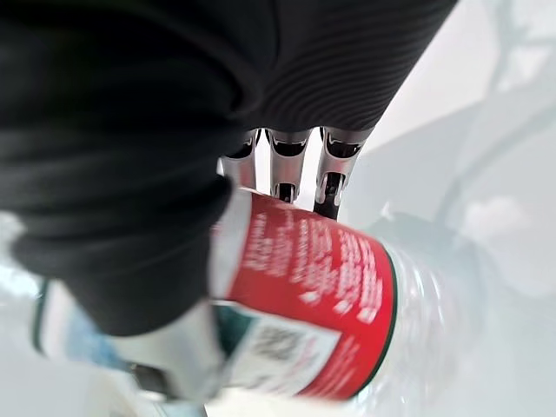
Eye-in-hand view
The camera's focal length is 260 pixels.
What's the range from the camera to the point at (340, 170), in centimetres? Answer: Roughly 11.3 cm.
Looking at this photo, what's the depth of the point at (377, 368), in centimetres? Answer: Roughly 7.1 cm.
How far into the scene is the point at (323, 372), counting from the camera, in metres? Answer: Roughly 0.066 m.
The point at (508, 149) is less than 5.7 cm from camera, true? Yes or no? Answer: No.
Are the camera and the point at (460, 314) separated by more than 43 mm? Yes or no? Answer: Yes.
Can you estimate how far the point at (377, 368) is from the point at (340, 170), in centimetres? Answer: Roughly 7.4 cm.
